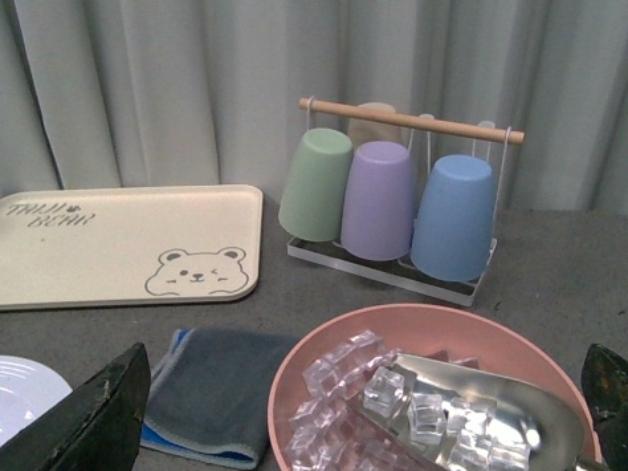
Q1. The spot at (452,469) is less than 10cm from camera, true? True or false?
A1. False.

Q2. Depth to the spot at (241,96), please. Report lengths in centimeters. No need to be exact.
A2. 71cm.

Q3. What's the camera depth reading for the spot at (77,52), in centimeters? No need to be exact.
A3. 66cm.

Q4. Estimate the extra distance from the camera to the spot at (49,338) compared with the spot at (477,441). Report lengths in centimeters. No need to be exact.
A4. 21cm.

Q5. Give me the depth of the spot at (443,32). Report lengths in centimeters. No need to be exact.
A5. 69cm.

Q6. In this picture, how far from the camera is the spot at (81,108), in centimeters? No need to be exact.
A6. 70cm.

